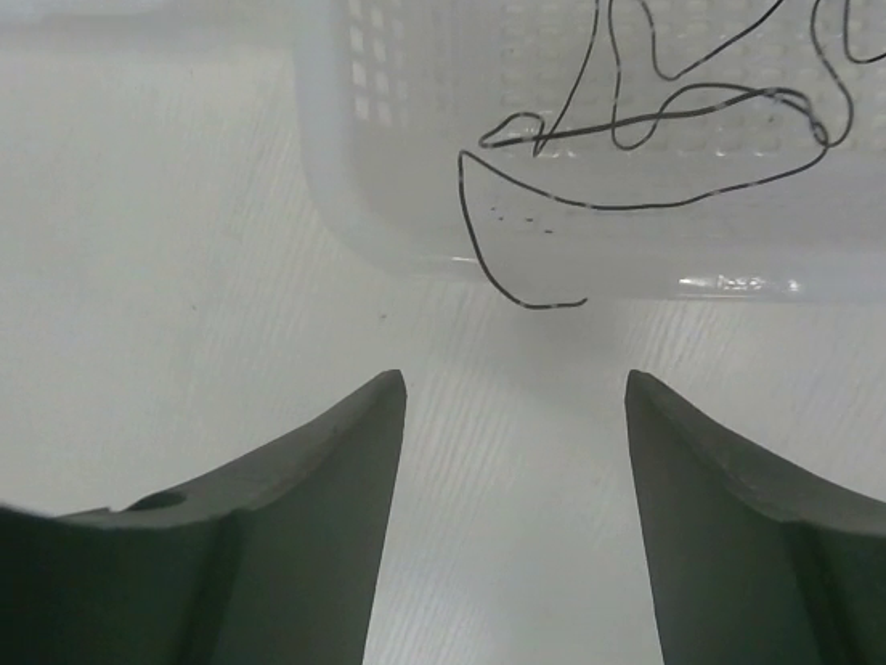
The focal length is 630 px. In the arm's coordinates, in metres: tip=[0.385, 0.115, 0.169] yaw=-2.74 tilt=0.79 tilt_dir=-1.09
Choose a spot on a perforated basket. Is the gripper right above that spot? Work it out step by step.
Perforated basket: at (437, 36)
Where the gripper would land: (540, 332)
Error right in the image ≈ -0.047 m
Error up in the image ≈ 0.136 m
Image right, in the arm's axes = (cos(yaw), sin(yaw)) = (cos(-2.74), sin(-2.74)) = (-0.920, -0.391)
Image up, in the arm's axes = (-sin(yaw), cos(yaw)) = (0.391, -0.920)
Move = error right · image right + error up · image up = -0.047 · (-0.920, -0.391) + 0.136 · (0.391, -0.920) = (0.096, -0.107) m
Target = tip + move = (0.385, 0.115) + (0.096, -0.107) = (0.481, 0.008) m
Length of the move = √(0.096² + (-0.107)²) = 0.144 m
Lined up (within 0.02 m)? 0.144 ≥ 0.02, so no
